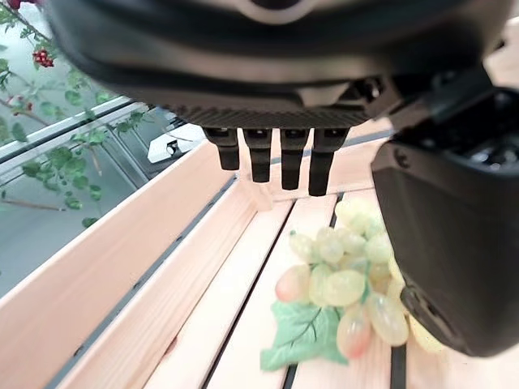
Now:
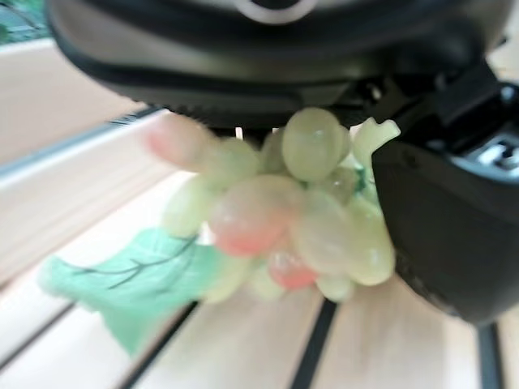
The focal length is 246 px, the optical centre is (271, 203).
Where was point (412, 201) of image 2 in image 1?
on the gripper
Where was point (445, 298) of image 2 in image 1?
on the gripper
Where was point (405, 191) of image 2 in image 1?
on the gripper
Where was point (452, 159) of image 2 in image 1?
on the gripper
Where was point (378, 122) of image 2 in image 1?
on the gripper
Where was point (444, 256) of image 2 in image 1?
on the gripper
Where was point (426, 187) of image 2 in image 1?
on the gripper
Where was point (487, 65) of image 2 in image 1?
on the gripper
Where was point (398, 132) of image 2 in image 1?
on the gripper
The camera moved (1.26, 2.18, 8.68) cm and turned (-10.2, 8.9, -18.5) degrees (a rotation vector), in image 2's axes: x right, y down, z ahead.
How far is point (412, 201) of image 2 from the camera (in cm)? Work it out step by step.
Same point in image 1: it moves with the camera, so can't triangulate
Estimated depth ≈ 6.1 cm
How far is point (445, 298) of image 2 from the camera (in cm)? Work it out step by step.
Same point in image 1: it moves with the camera, so can't triangulate
Estimated depth ≈ 6.9 cm
